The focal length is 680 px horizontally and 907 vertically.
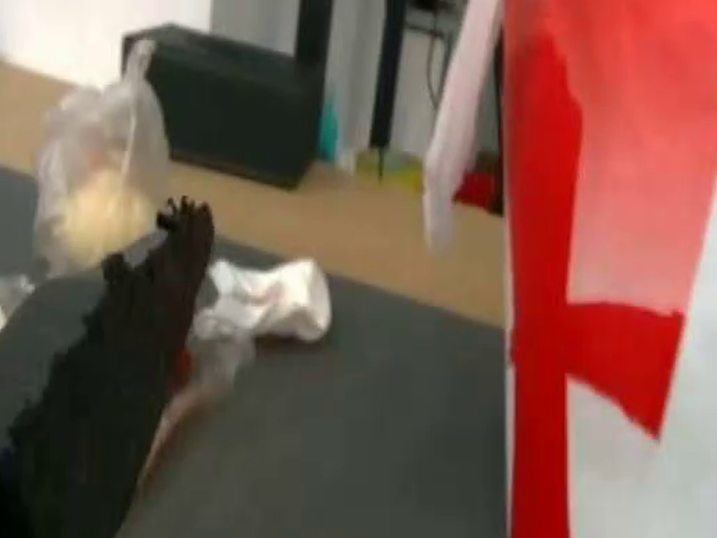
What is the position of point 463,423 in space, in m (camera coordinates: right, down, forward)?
(0.074, 0.079, 0.462)

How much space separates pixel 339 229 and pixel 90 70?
18.70 inches

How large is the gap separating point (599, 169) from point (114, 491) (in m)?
0.179

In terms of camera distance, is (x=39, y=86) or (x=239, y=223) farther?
(x=39, y=86)

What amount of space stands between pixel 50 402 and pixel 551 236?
19.9 centimetres

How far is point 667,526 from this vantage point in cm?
20.9

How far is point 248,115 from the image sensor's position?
0.771 meters

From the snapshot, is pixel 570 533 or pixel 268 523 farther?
pixel 268 523

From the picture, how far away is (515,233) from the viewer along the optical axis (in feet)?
0.924

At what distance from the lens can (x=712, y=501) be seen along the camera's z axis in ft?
0.663

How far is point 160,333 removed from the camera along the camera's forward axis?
0.108m

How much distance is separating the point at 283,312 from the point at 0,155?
1.246 ft

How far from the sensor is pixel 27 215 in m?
0.591

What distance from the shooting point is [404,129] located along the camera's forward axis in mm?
1987

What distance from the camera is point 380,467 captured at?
413 millimetres

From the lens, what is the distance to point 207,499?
14.63 inches

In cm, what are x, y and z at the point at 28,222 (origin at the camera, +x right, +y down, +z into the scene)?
(-26.6, -2.9, 58.2)

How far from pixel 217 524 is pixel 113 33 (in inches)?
28.72

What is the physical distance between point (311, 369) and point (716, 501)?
31.4 cm

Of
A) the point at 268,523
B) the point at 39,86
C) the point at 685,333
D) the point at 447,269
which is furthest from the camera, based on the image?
the point at 39,86

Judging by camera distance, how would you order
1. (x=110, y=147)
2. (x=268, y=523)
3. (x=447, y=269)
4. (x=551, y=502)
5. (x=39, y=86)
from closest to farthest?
(x=551, y=502), (x=268, y=523), (x=110, y=147), (x=447, y=269), (x=39, y=86)

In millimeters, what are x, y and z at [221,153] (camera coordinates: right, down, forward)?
(-153, -99, 785)

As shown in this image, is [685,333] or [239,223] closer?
[685,333]
